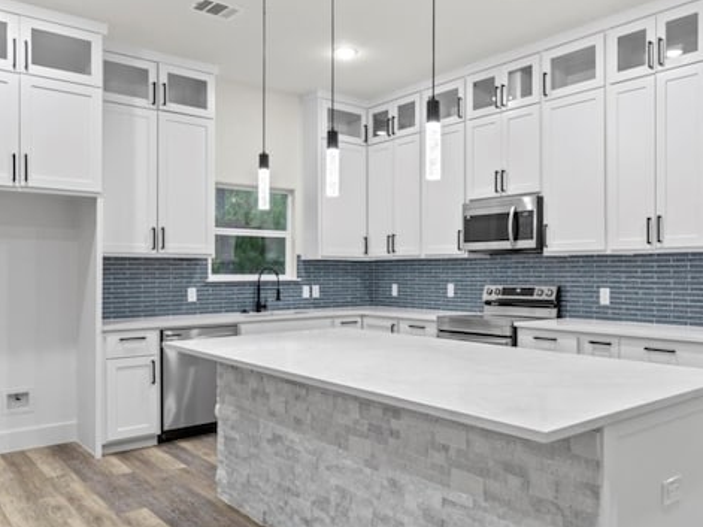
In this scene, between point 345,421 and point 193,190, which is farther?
point 193,190

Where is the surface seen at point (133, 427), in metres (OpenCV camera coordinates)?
(-1.48, 1.12, 4.36)

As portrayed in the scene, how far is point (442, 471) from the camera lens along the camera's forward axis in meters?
2.13

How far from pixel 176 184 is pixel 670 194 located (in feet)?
11.3

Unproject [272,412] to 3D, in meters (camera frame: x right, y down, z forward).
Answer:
(-0.38, 0.71, 3.01)

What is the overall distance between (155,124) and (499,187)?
2600 millimetres

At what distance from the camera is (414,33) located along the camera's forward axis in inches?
168

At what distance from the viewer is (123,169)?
4534mm

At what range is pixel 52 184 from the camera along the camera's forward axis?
400cm

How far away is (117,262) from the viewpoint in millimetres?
4812

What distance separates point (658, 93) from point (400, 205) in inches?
95.7

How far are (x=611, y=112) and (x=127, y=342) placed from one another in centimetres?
357

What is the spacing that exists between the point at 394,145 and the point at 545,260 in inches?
69.8

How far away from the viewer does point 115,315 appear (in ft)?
15.7

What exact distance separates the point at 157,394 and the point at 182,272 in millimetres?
1089

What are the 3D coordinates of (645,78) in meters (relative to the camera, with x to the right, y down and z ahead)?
(1.83, -1.15, 3.75)

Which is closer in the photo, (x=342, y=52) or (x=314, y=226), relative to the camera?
(x=342, y=52)

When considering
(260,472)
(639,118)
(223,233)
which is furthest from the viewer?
(223,233)

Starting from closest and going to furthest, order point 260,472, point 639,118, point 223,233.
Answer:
point 260,472 → point 639,118 → point 223,233

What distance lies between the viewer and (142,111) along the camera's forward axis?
15.2ft

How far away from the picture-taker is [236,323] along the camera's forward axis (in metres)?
4.81

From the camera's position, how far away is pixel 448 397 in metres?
1.82

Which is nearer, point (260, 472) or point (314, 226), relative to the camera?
point (260, 472)
